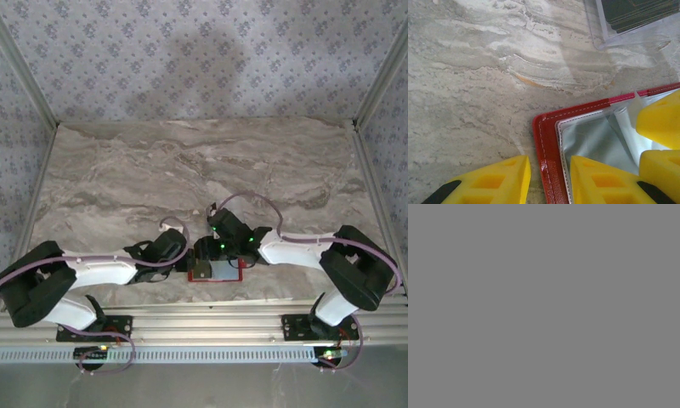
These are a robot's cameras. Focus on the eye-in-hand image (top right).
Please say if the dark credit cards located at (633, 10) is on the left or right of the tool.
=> The dark credit cards located at (633, 10)? right.
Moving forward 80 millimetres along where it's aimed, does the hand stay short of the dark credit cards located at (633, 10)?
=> no
